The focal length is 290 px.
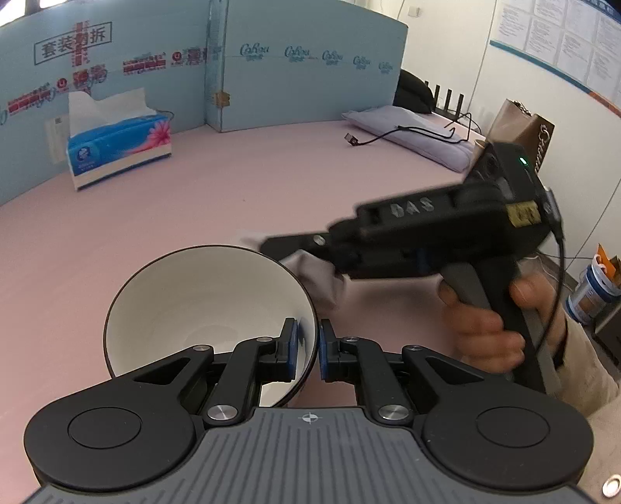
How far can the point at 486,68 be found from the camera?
4.518ft

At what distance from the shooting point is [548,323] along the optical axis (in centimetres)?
13.0

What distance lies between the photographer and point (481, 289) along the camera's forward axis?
16.5cm

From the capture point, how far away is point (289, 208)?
0.317 meters

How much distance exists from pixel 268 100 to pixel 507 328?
0.515 meters

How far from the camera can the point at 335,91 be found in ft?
1.803

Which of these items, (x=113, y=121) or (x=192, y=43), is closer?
(x=113, y=121)

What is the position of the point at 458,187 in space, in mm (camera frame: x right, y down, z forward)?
(76, -38, 132)

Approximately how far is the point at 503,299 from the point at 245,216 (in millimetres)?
247

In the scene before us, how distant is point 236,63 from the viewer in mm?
391

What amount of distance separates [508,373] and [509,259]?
0.249 feet

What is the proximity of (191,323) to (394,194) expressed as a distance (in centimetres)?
31.5

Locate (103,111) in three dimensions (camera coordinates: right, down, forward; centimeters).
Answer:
(-30.6, -22.0, 30.8)

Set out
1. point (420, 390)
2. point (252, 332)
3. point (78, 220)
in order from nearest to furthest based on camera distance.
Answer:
point (420, 390)
point (252, 332)
point (78, 220)

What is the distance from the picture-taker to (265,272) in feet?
0.523

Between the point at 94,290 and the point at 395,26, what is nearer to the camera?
the point at 94,290

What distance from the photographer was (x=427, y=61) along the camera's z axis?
163.3 cm
